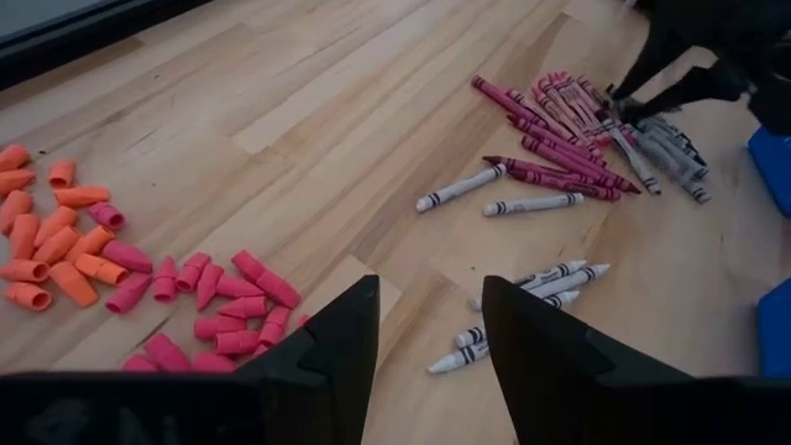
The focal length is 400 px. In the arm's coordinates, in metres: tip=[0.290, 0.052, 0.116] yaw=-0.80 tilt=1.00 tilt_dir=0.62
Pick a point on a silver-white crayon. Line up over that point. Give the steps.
Silver-white crayon: pixel (467, 184)
Where the gripper would land: (366, 399)
Gap right in the picture ≈ 0.064 m
Gap up in the picture ≈ 0.145 m
Picture right, in the arm's axes = (cos(yaw), sin(yaw)) = (cos(-0.80), sin(-0.80)) = (0.697, -0.717)
Picture up, in the arm's axes = (-sin(yaw), cos(yaw)) = (0.717, 0.697)
Move = gap right × picture right + gap up × picture up = 0.064 × (0.697, -0.717) + 0.145 × (0.717, 0.697) = (0.149, 0.055) m
Goal = tip + move = (0.290, 0.052) + (0.149, 0.055) = (0.439, 0.107) m
Length of the move = √(0.149² + 0.055²) = 0.159 m
Lined up to begin with (within 0.02 m)? 0.159 ≥ 0.02, so no
